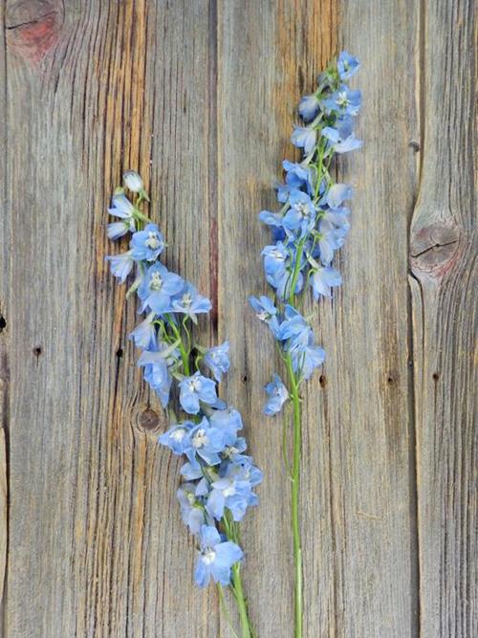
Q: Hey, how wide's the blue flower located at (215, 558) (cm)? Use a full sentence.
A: A grasp on the blue flower located at (215, 558) requires a jaw opening of about 3.7 cm.
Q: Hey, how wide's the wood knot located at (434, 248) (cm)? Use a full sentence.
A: A grasp on the wood knot located at (434, 248) requires a jaw opening of about 3.9 cm.
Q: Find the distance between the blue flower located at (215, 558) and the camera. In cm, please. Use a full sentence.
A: The distance between the camera and the blue flower located at (215, 558) comes out to 75.0 cm.
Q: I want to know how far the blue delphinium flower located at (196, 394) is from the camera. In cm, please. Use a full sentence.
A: From the viewpoint of this photo, the blue delphinium flower located at (196, 394) is 74.7 cm away.
